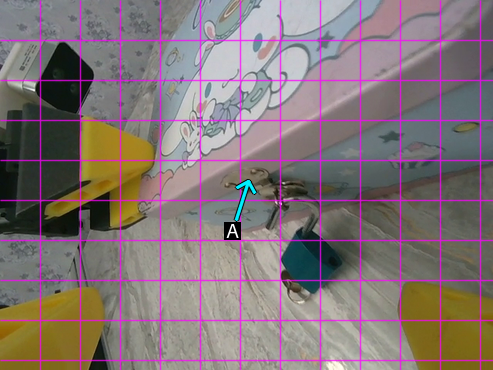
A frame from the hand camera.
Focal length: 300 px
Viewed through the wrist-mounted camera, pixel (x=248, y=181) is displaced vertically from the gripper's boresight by 2.4 centimeters up.
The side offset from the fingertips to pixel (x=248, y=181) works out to 0.1 centimeters to the left.
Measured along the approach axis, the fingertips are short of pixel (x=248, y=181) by 3.4 centimeters.
